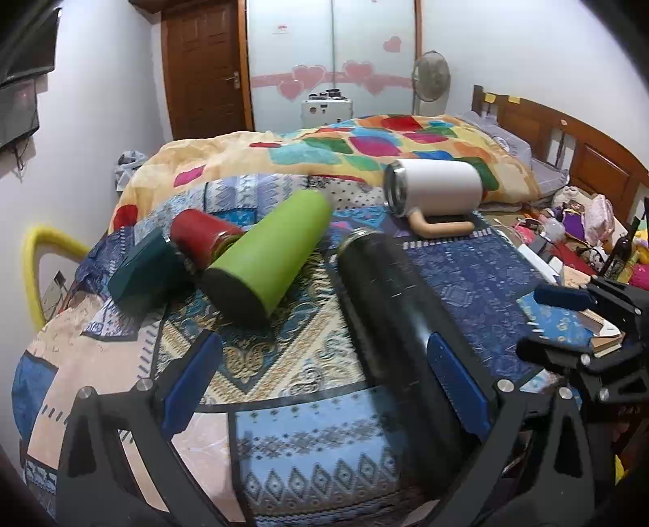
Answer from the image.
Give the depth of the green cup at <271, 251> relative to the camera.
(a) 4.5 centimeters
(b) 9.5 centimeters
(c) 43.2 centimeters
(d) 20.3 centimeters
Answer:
d
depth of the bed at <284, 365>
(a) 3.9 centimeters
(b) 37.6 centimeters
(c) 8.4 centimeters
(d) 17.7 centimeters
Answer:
d
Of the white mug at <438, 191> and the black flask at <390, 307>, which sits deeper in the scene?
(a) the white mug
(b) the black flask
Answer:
a
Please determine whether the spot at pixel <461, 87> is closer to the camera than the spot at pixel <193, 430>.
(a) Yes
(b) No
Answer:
b
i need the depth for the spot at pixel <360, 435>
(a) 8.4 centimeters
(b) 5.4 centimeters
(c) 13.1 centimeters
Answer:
c
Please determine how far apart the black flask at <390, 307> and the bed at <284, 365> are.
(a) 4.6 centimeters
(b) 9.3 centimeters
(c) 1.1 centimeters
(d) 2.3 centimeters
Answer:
b
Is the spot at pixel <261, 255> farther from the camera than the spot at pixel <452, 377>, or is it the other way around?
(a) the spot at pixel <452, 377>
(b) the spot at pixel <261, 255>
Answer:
b
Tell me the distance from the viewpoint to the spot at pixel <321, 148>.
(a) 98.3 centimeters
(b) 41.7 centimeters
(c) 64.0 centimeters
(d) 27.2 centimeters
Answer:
c
